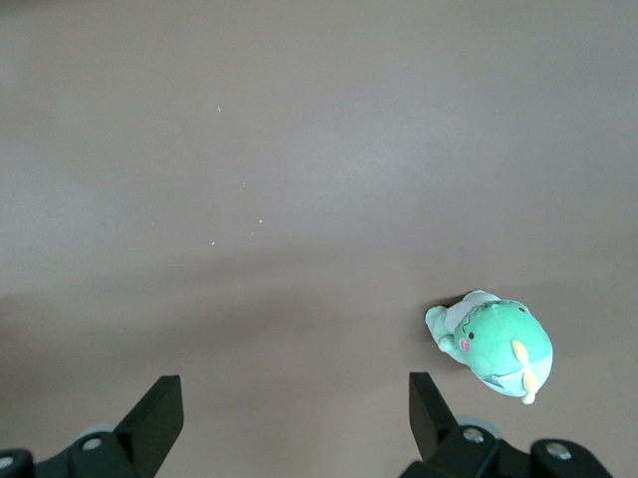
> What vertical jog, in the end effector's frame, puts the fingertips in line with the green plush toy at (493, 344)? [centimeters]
down: 8.8 centimeters
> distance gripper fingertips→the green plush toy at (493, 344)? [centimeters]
approx. 34.3 centimeters
